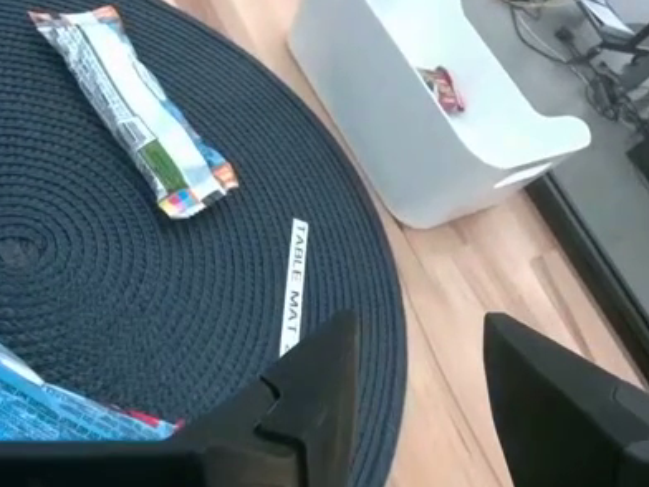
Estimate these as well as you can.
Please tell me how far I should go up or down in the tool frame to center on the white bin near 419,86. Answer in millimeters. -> up 30 millimetres
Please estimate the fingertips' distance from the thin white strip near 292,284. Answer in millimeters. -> 183 millimetres
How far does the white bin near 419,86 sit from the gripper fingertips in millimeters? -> 215 millimetres
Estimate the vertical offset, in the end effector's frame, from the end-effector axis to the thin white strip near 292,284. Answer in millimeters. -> down 66 millimetres
